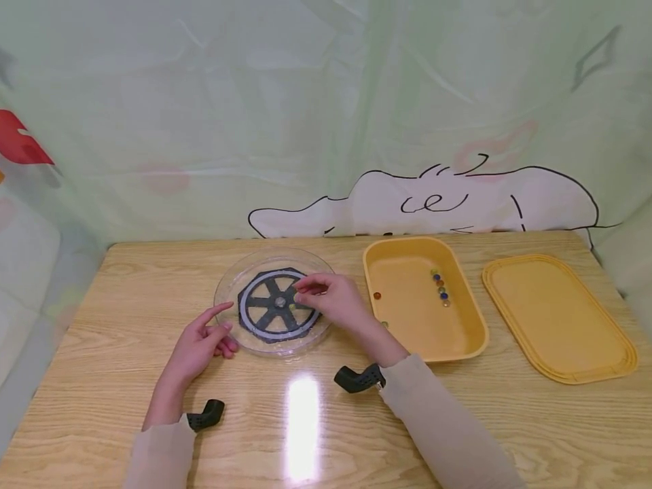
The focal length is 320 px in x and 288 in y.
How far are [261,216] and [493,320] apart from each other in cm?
47.4

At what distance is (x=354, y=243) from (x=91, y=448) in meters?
0.578

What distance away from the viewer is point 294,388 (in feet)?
1.675

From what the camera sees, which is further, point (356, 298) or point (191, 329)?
point (191, 329)

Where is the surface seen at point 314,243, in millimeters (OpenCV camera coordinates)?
(-26, -2, 707)

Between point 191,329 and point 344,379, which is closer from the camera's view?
point 344,379

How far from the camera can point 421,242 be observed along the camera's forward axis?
62.2 centimetres

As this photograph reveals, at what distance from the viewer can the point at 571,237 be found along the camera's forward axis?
698 mm

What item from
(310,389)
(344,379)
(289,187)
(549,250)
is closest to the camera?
(344,379)

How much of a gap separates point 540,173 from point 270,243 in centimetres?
51.8

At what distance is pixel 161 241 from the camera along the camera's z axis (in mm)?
715

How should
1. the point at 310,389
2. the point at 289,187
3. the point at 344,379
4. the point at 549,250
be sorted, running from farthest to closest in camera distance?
1. the point at 549,250
2. the point at 289,187
3. the point at 310,389
4. the point at 344,379

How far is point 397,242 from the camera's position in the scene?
62.7 cm

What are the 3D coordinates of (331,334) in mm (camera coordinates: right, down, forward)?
(9, 173, 563)

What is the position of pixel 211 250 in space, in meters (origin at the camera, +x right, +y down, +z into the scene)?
(-0.247, 0.013, 0.691)

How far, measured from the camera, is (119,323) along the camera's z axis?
1.927 ft

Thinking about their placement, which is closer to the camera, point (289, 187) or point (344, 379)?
point (344, 379)

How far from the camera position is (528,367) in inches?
20.76

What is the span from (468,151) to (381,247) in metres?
0.244

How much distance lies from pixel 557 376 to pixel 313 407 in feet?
1.247

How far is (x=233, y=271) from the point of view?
0.617 m

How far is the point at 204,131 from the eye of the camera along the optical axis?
44.9 centimetres

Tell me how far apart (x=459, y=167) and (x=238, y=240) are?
457 mm
